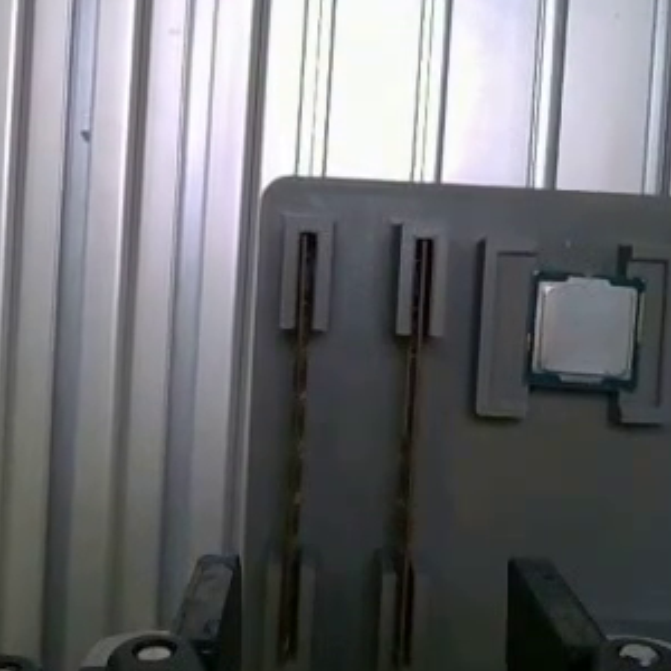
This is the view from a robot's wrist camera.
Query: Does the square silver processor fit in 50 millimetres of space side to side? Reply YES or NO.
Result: YES
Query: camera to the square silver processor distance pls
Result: 282 millimetres
